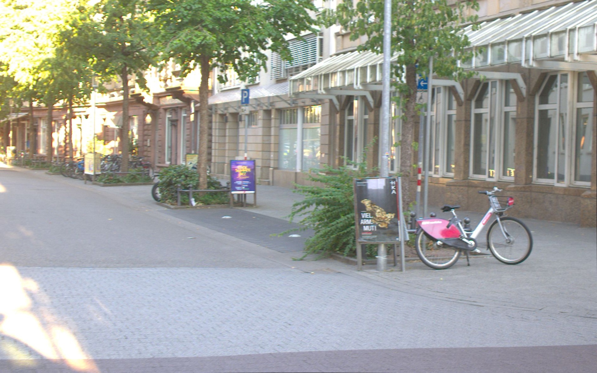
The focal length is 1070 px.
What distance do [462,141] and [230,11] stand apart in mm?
6713

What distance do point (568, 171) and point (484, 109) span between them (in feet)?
13.3

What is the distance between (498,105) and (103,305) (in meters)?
15.2

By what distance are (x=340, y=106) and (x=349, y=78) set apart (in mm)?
5049

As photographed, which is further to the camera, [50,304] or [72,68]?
[72,68]

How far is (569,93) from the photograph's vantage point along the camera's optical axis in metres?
21.3

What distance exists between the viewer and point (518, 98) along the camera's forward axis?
2374 cm

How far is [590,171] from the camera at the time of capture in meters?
21.1

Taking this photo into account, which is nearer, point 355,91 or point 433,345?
point 433,345

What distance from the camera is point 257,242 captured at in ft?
61.3

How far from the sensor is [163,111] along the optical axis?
197 ft

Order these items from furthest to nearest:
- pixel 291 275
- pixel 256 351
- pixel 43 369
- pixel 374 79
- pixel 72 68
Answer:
pixel 72 68
pixel 374 79
pixel 291 275
pixel 256 351
pixel 43 369

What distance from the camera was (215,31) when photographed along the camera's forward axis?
26503mm

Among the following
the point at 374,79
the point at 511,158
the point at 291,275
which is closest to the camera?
the point at 291,275

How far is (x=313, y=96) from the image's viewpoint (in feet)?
109

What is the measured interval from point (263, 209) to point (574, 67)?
10260 mm

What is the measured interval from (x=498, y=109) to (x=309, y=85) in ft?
30.5

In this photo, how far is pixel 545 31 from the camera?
19323 mm

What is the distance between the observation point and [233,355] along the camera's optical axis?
318 inches

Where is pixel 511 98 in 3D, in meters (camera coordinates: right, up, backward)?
(4.78, 1.86, -23.71)

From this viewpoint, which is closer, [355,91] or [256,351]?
[256,351]

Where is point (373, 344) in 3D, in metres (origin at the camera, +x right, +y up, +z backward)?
(0.63, -1.32, -8.74)

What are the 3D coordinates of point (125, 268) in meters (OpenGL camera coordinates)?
(-2.25, -1.11, -13.99)
